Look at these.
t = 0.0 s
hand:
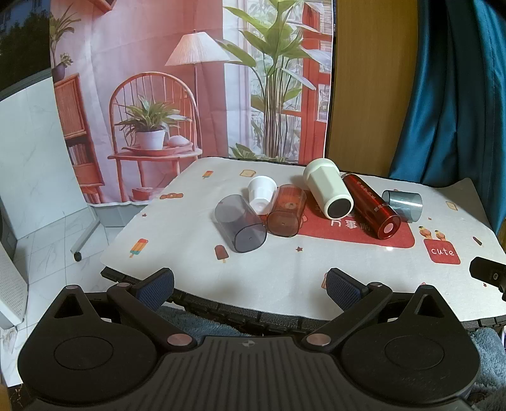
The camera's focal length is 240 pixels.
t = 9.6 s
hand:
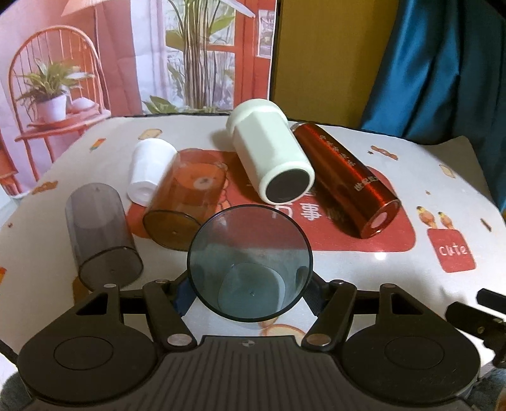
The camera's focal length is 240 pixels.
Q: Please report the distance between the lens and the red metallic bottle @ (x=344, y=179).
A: Approximately 0.25 meters.
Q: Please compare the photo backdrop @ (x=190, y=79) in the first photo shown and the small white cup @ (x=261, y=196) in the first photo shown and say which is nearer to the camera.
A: The small white cup.
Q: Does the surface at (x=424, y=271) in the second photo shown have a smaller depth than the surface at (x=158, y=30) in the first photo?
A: Yes.
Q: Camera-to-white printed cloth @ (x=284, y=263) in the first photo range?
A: Approximately 0.38 meters.
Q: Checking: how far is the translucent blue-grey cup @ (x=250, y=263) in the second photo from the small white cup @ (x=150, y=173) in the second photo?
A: Approximately 0.17 meters.
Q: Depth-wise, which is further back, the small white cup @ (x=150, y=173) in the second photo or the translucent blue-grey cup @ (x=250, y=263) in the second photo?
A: The small white cup.
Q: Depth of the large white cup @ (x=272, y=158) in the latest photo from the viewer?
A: Approximately 0.23 meters.
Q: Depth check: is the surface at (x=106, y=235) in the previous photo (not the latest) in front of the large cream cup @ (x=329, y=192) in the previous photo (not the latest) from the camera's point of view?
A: No.
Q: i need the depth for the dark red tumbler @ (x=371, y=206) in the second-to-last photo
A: Approximately 0.43 meters.
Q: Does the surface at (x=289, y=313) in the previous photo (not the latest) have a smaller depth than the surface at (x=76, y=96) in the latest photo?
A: Yes.
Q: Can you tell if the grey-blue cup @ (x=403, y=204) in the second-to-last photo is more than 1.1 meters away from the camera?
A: No.
